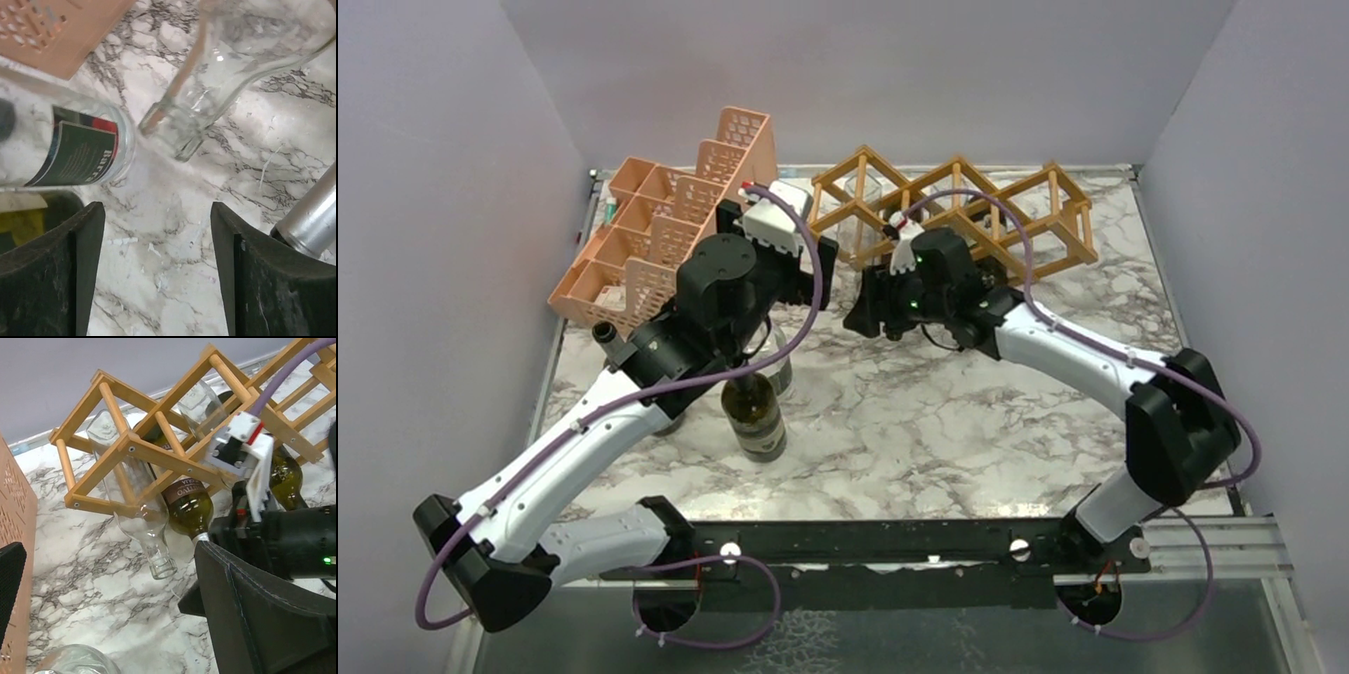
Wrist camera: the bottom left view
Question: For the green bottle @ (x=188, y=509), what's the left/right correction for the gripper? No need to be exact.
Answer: Roughly 10 cm to the right for the green bottle @ (x=188, y=509).

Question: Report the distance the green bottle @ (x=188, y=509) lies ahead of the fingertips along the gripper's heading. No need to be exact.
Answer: I'd say 19 cm.

